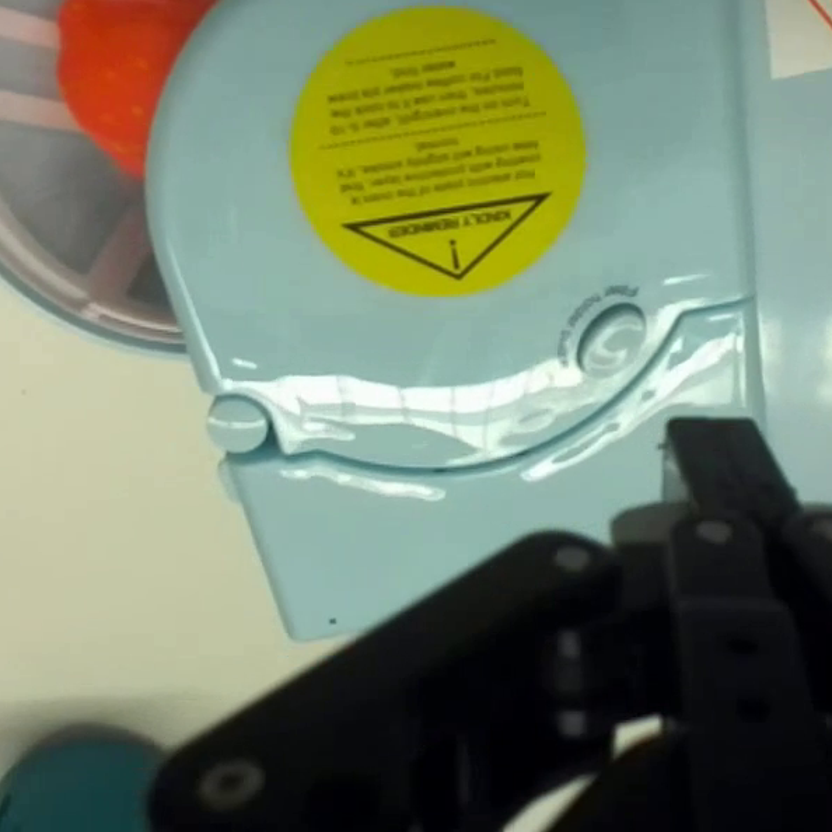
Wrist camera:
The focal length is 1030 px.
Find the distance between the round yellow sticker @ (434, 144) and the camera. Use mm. Close to 226 mm.
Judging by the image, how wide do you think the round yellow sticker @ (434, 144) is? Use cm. 6.5 cm
